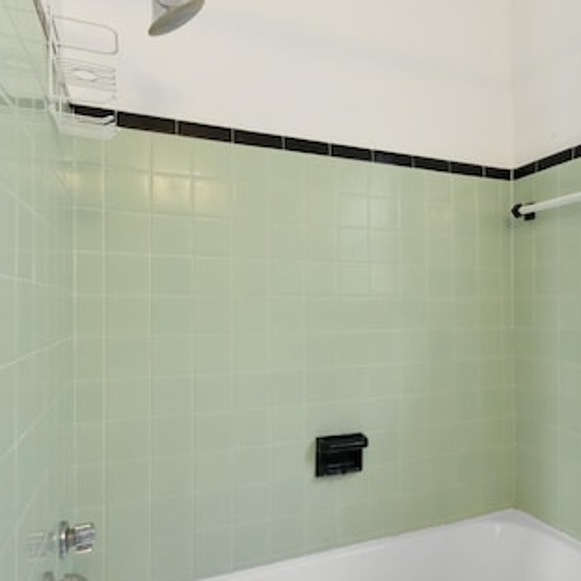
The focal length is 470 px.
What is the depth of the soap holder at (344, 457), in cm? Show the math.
Edges: (314, 446), (367, 446)
True size ≈ 17.3 cm
Size in the image = 367 − 314 = 53 px
Depth = focal length × true size / size in the image = 470 × 17.3 / 53 = 153.4 cm
